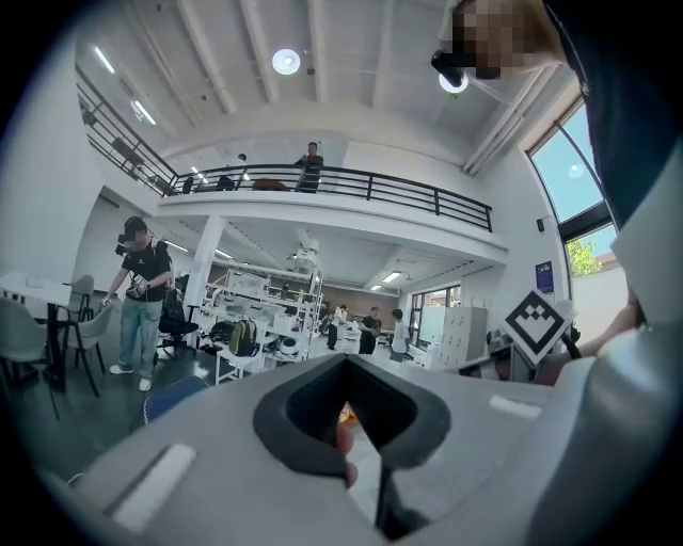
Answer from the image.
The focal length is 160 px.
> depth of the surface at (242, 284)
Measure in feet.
About 7.3 feet
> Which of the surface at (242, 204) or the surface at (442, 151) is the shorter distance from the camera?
The surface at (242, 204)
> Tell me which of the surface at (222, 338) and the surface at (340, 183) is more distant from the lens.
The surface at (340, 183)
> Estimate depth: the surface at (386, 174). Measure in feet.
About 8.9 feet
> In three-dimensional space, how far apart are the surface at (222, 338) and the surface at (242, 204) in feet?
About 7.0 feet
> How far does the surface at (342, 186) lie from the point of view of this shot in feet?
About 8.3 feet
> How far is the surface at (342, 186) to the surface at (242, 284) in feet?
About 7.4 feet
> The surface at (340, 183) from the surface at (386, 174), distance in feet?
About 3.0 feet
